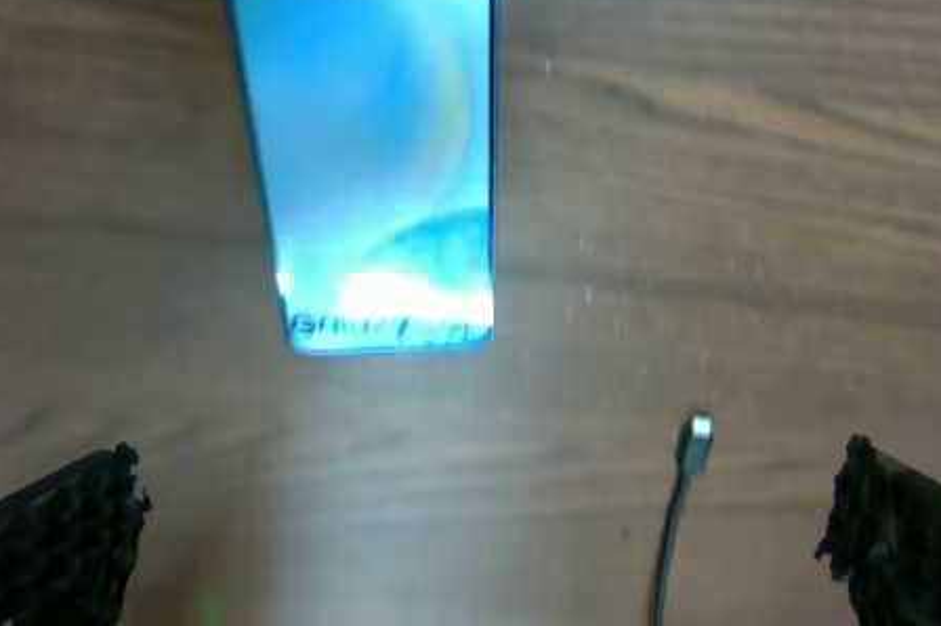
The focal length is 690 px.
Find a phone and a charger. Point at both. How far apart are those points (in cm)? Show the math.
Phone: at (360, 103), depth ≈ 20.3 cm
Charger: at (677, 509), depth ≈ 31.7 cm
Difference in the image plane ≈ 20.9 cm
Depth difference = 31.7 - 20.3 = 11.4 cm
Straight-line distance = sqrt(difference in the image plane^2 + depth difference^2) = sqrt(20.9^2 + 11.4^2) = 23.8 cm
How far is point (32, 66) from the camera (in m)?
0.199
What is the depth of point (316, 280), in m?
0.232
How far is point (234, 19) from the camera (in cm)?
19.0
